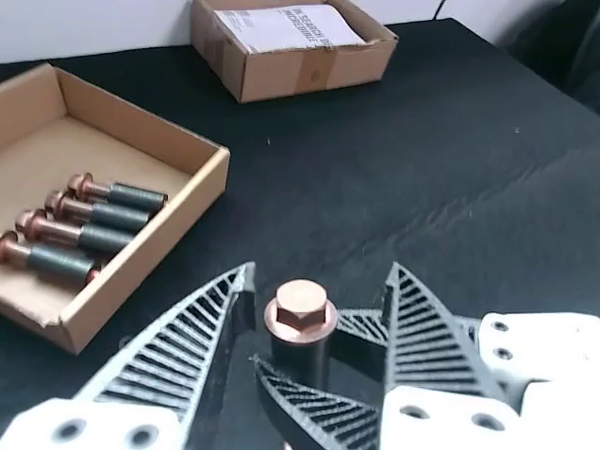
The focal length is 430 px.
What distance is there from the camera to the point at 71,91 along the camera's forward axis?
12.40 inches

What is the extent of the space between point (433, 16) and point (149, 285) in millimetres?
565

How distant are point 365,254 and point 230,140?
0.484ft

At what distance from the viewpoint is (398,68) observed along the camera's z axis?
0.496 metres

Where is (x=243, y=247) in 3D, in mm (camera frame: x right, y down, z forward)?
(-38, 15, 288)

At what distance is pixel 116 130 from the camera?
1.041 feet

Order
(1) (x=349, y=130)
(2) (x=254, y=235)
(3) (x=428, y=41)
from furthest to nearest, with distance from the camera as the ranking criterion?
(3) (x=428, y=41) → (1) (x=349, y=130) → (2) (x=254, y=235)

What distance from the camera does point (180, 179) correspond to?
30.9cm

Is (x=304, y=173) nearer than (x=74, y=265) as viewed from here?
No

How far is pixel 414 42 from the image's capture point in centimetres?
54.8

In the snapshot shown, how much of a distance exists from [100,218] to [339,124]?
23.2cm

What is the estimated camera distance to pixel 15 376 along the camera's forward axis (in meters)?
0.210

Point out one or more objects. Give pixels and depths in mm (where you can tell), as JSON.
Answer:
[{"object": "box", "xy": [150, 263], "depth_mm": 251}, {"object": "dark sleeve", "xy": [298, 362]}]

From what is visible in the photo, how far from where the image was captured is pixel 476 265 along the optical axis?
0.321m

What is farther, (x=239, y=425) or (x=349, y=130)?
(x=349, y=130)

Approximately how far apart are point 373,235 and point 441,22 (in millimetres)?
435

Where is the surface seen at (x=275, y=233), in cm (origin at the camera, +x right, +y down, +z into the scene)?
(-1.8, 0.6, 30.2)

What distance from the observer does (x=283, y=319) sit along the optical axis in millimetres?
115
